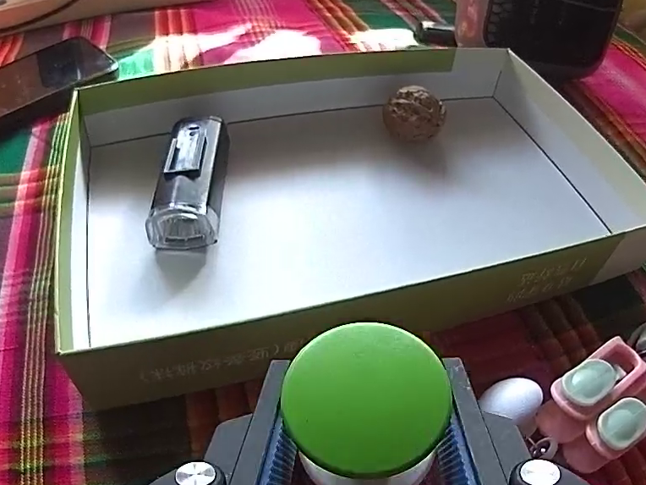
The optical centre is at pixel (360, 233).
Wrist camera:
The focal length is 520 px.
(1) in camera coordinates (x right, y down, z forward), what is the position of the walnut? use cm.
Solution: (2.4, -6.2, 24.8)
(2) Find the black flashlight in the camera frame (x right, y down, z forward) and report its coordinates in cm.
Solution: (-6.8, -1.9, 19.2)
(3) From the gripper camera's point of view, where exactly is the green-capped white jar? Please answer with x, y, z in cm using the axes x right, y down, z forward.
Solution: (0.0, 3.0, 9.6)
